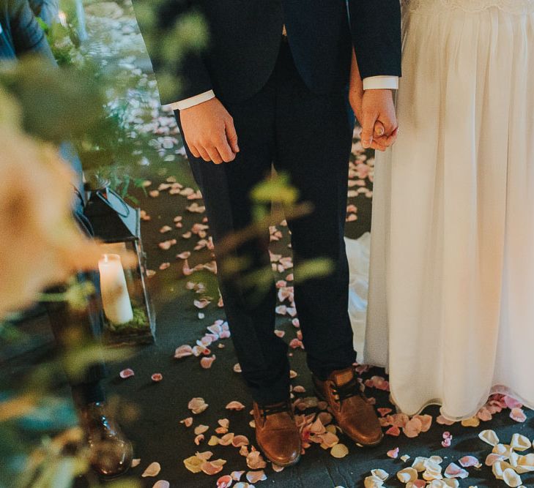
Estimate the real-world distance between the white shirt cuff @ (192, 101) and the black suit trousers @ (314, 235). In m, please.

0.474

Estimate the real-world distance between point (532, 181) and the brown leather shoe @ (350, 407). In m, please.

0.738

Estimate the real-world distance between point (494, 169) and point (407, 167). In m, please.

0.198

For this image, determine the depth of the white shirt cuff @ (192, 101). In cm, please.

195.7

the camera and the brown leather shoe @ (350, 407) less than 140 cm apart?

no

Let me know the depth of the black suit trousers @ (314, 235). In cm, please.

223.5

